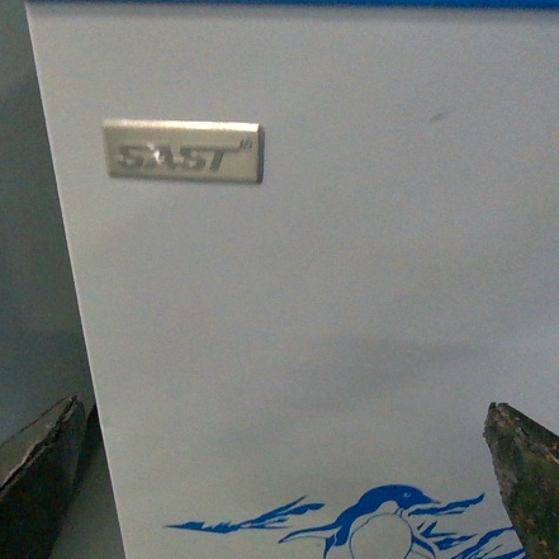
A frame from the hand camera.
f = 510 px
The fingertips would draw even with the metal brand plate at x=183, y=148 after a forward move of 15.0 centimeters.
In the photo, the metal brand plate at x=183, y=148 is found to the left of the gripper.
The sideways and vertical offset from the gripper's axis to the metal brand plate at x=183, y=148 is 3.3 centimeters to the left and 2.1 centimeters up.
